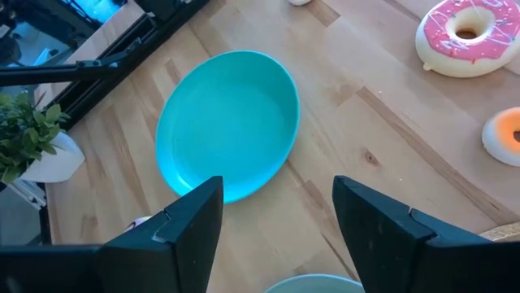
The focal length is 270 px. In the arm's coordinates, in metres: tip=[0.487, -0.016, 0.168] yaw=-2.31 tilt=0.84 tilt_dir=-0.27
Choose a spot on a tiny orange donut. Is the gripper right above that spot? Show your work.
Tiny orange donut: pixel (500, 142)
Spot straight below the gripper: (350, 223)
Gap right in the picture ≈ 0.124 m
Gap up in the picture ≈ 0.058 m
Picture right, in the arm's axes = (cos(yaw), sin(yaw)) = (cos(-2.31), sin(-2.31)) = (-0.674, -0.739)
Picture up, in the arm's axes = (-sin(yaw), cos(yaw)) = (0.739, -0.674)
Move = gap right * picture right + gap up * picture up = 0.124 * (-0.674, -0.739) + 0.058 * (0.739, -0.674) = (-0.041, -0.131) m
Goal = tip + move = (0.487, -0.016) + (-0.041, -0.131) = (0.446, -0.147) m
Length of the move = sqrt((-0.041)^2 + (-0.131)^2) = 0.137 m
Lined up (within 0.02 m)? 0.137 >= 0.02, so no
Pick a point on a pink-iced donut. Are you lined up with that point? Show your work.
Pink-iced donut: pixel (466, 37)
Spot straight below the gripper: (350, 223)
Gap right in the picture ≈ 0.127 m
Gap up in the picture ≈ 0.166 m
Picture right, in the arm's axes = (cos(yaw), sin(yaw)) = (cos(-2.31), sin(-2.31)) = (-0.674, -0.739)
Picture up, in the arm's axes = (-sin(yaw), cos(yaw)) = (0.739, -0.674)
Move = gap right * picture right + gap up * picture up = 0.127 * (-0.674, -0.739) + 0.166 * (0.739, -0.674) = (0.037, -0.206) m
Goal = tip + move = (0.487, -0.016) + (0.037, -0.206) = (0.524, -0.222) m
Length of the move = sqrt(0.037^2 + (-0.206)^2) = 0.209 m
Lined up (within 0.02 m)? 0.209 >= 0.02, so no
